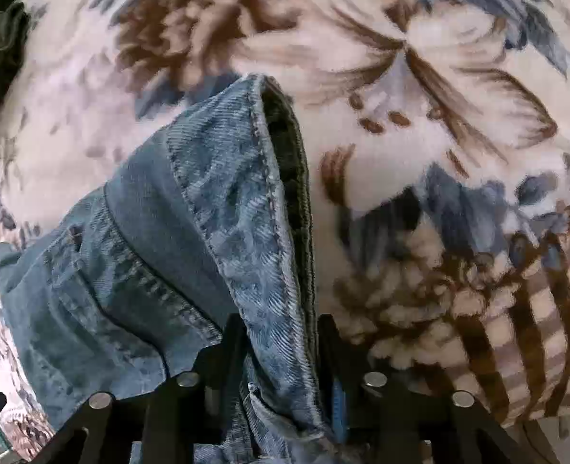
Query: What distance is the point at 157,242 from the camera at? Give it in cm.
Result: 10.8 centimetres
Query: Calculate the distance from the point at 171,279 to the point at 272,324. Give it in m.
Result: 0.058 metres
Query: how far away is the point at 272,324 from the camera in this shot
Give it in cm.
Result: 8.1 centimetres
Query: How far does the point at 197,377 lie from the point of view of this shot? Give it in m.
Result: 0.068 metres
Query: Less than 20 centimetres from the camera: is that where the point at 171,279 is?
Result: yes
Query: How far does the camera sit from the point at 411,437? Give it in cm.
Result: 4.5 centimetres
